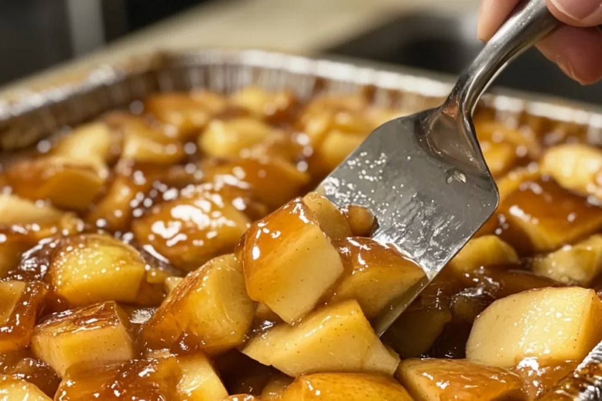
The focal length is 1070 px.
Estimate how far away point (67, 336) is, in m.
0.222
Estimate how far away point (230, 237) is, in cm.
26.7
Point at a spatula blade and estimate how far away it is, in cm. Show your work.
Position in the image: (417, 192)
Endpoints: (402, 118), (431, 279)
Span in the image = √((431 - 402)² + (279 - 118)²) = 164 px
Actual span ≈ 3.8 cm
Distance = focal length × actual span / span in the image = 1070 × 3.8 / 164 = 24.8 cm
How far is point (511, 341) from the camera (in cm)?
22.4
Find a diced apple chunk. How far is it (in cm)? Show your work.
Position in the image: (324, 344)
Endpoints: (245, 346), (398, 357)
Span in the image = √((398 - 245)² + (357 - 346)²) = 153 px
Actual span ≈ 3.1 cm
Distance = focal length × actual span / span in the image = 1070 × 3.1 / 153 = 21.7 cm
